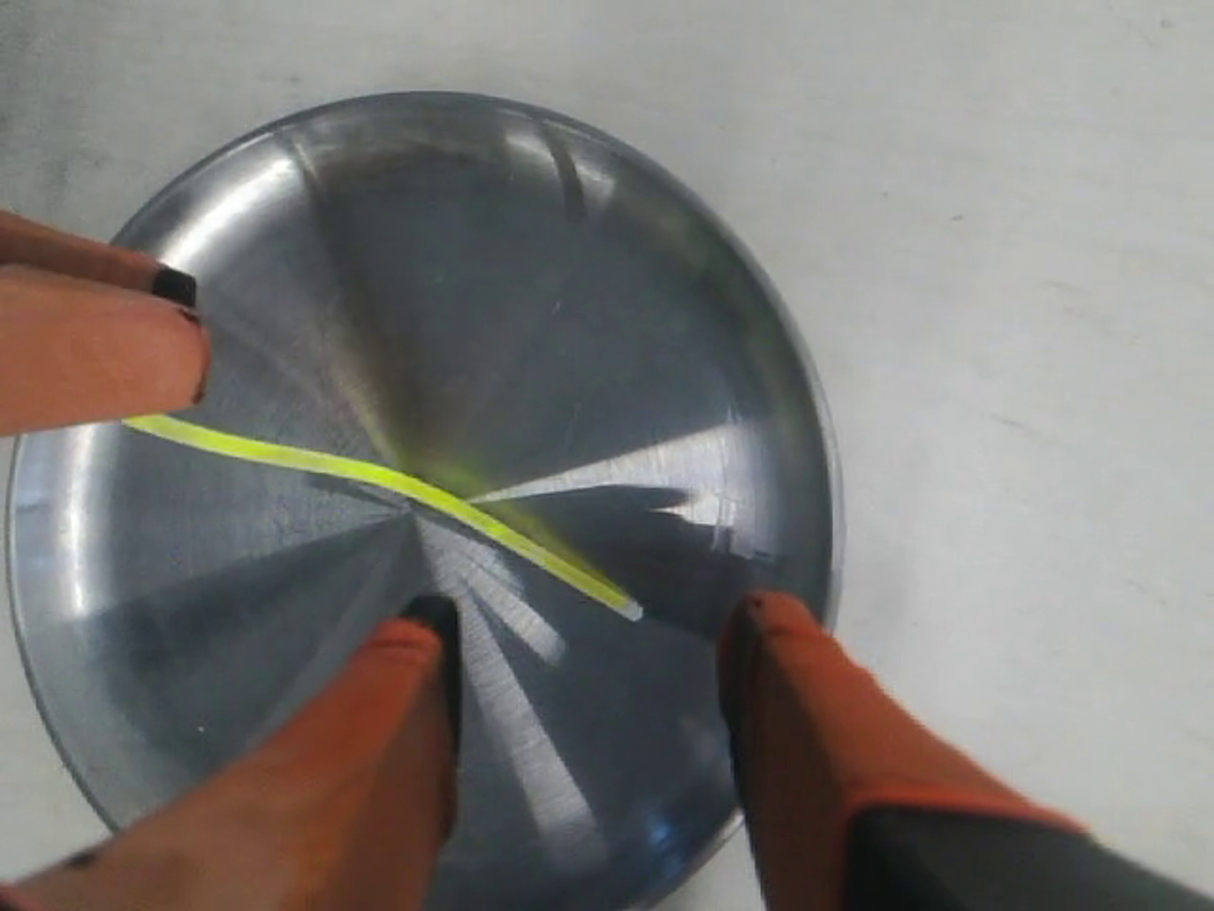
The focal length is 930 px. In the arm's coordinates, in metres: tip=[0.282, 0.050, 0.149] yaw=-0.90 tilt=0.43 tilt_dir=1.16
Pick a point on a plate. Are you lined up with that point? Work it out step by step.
Plate: pixel (759, 342)
Going straight down, the gripper lands at: (702, 537)
Offset right in the image ≈ 0.016 m
Offset up in the image ≈ 0.057 m
Image right, in the arm's axes = (cos(yaw), sin(yaw)) = (cos(-0.90), sin(-0.90)) = (0.622, -0.783)
Image up, in the arm's axes = (-sin(yaw), cos(yaw)) = (0.783, 0.622)
Move = offset right × image right + offset up × image up = 0.016 × (0.622, -0.783) + 0.057 × (0.783, 0.622) = (0.055, 0.023) m
New position = tip + move = (0.282, 0.050) + (0.055, 0.023) = (0.337, 0.073) m
Distance to move = √(0.055² + 0.023²) = 0.060 m
Lined up (within 0.02 m)? 0.060 ≥ 0.02, so no
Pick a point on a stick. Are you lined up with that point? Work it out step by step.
Stick: pixel (380, 473)
Going straight down, the gripper lands at: (702, 537)
Offset right in the image ≈ -0.100 m
Offset up in the image ≈ 0.017 m
Image right, in the arm's axes = (cos(yaw), sin(yaw)) = (cos(-0.90), sin(-0.90)) = (0.622, -0.783)
Image up, in the arm's axes = (-sin(yaw), cos(yaw)) = (0.783, 0.622)
Move = offset right × image right + offset up × image up = -0.100 × (0.622, -0.783) + 0.017 × (0.783, 0.622) = (-0.049, 0.089) m
New position = tip + move = (0.282, 0.050) + (-0.049, 0.089) = (0.233, 0.139) m
Distance to move = √((-0.049)² + 0.089²) = 0.102 m
Lined up (within 0.02 m)? 0.102 ≥ 0.02, so no
